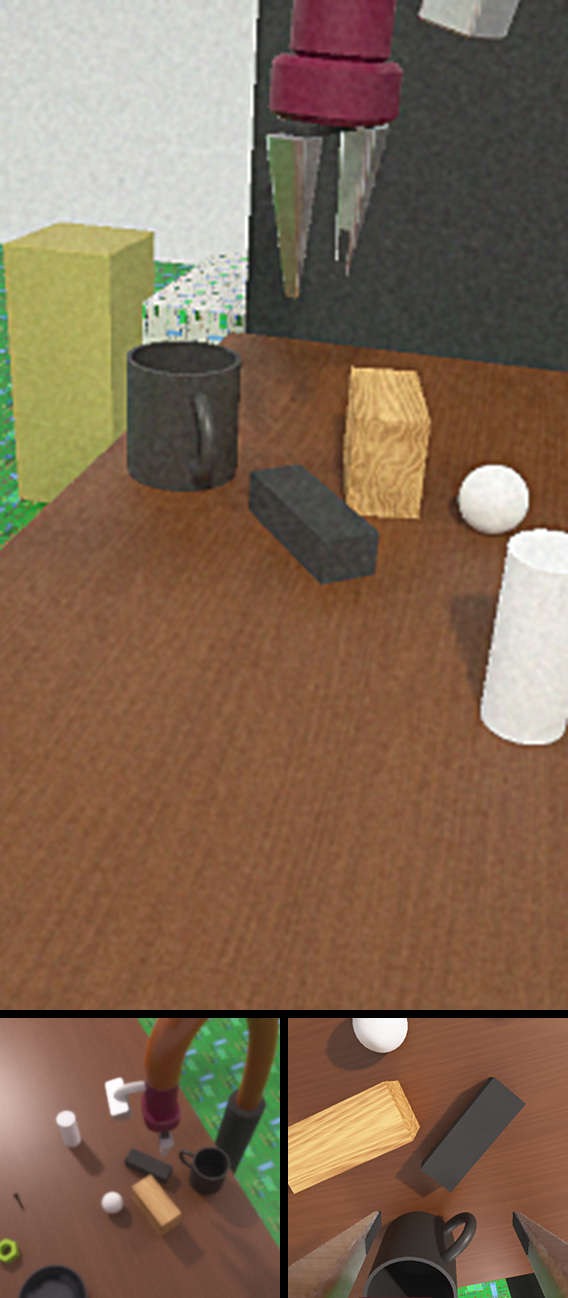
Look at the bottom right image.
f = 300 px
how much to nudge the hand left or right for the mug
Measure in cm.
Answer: 2.0 centimeters left
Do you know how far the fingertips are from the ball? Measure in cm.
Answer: 15.4 centimeters
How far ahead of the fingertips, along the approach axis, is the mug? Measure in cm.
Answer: 8.7 centimeters
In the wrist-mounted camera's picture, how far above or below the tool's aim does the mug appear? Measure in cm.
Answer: 6.6 centimeters down
